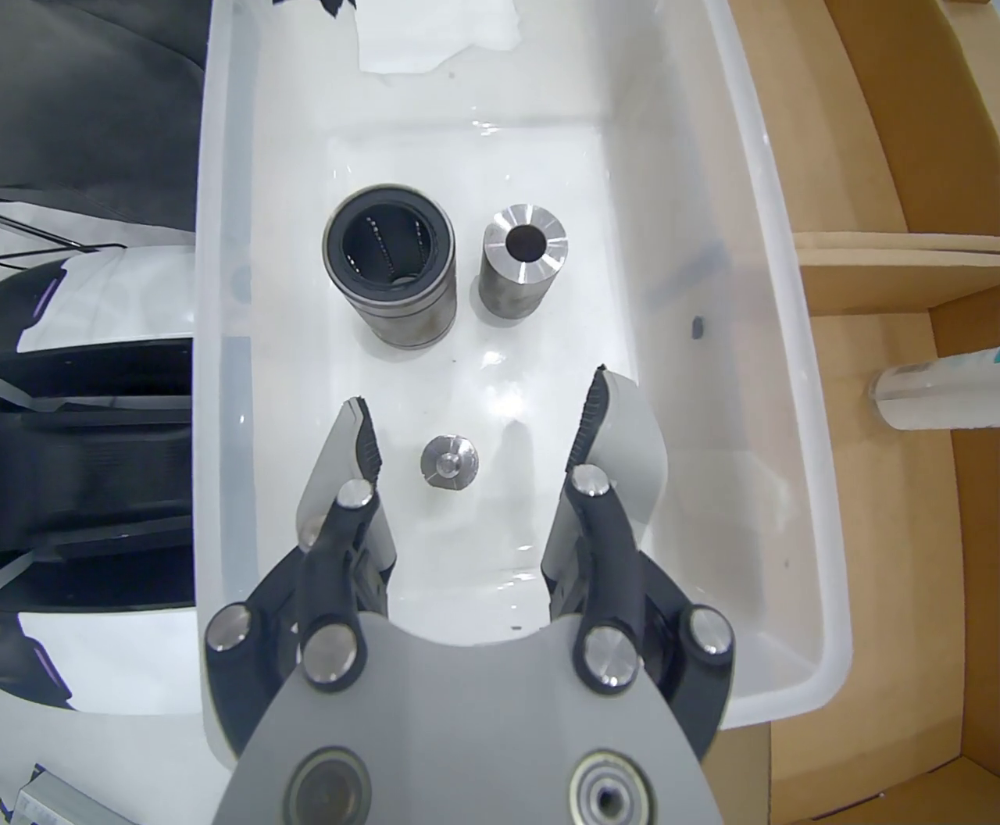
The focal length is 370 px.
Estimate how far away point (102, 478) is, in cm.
45.1
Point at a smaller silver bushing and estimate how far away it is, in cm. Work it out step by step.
Pixel: (526, 248)
Opposite edges: (482, 257), (562, 266)
Size in the image = √((562 − 482)² + (266 − 257)²) = 81 px
Real size ≈ 3.6 cm
Distance = focal length × real size ÷ size in the image = 370 × 3.6 ÷ 81 = 16.4 cm
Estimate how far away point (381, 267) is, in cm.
18.1
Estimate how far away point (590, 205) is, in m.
0.223
